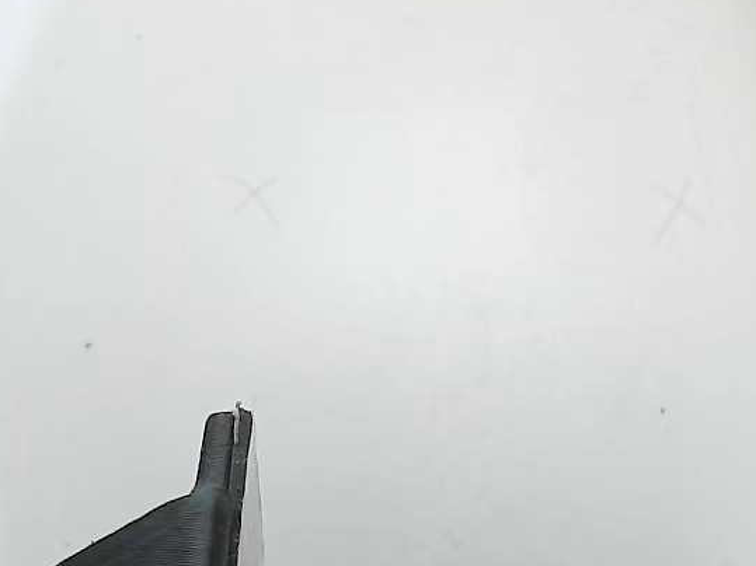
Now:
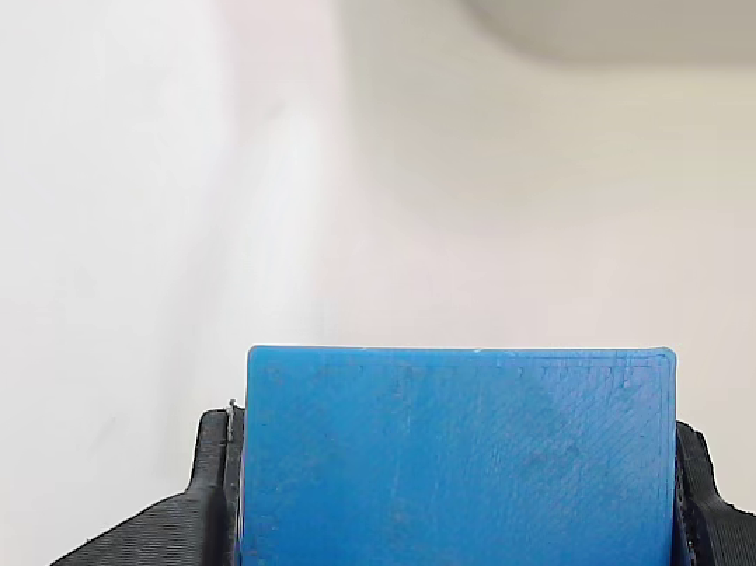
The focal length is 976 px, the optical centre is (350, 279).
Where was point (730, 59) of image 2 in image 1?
out of view
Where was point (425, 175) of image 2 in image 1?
out of view
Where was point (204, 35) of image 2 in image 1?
out of view
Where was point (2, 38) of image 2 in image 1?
out of view
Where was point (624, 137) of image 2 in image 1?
out of view
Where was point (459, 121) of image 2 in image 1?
out of view
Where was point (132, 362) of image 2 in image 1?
out of view
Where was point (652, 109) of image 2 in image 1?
out of view
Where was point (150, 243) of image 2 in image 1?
out of view
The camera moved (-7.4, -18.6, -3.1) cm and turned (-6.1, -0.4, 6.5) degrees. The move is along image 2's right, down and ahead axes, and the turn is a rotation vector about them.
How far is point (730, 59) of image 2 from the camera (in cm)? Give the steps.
Same point in image 1: out of view, so can't triangulate
Depth ≈ 31.5 cm
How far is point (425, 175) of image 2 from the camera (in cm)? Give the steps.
Same point in image 1: out of view, so can't triangulate
Depth ≈ 30.0 cm
